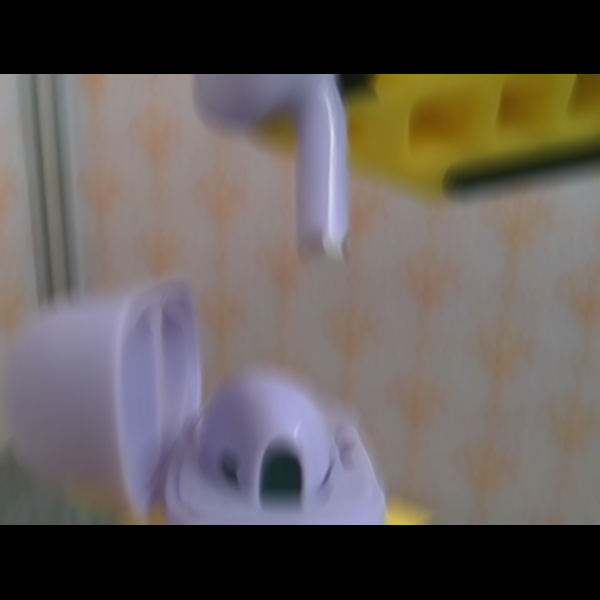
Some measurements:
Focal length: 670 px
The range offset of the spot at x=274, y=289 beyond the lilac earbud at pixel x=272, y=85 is 608 millimeters.
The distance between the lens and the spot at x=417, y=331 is 651 millimeters.
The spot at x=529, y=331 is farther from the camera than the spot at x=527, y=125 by 518 millimeters.
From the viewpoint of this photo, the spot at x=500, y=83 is 90 millimeters away.
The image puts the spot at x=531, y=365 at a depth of 626 millimeters.
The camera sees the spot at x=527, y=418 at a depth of 641 millimeters.
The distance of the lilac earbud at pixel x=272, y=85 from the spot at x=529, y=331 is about 583 millimeters.
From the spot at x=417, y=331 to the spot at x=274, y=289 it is 149 millimeters.
